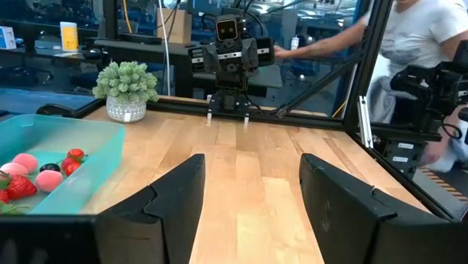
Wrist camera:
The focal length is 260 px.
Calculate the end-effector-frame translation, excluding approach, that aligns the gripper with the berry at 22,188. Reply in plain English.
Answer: Depth aside, aligning with the berry at 22,188 needs a move of 28.7 cm to the left and 14.5 cm down.
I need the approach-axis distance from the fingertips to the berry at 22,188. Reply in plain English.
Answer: For the fingertips to be even with the berry at 22,188, the arm must advance 19.5 cm.
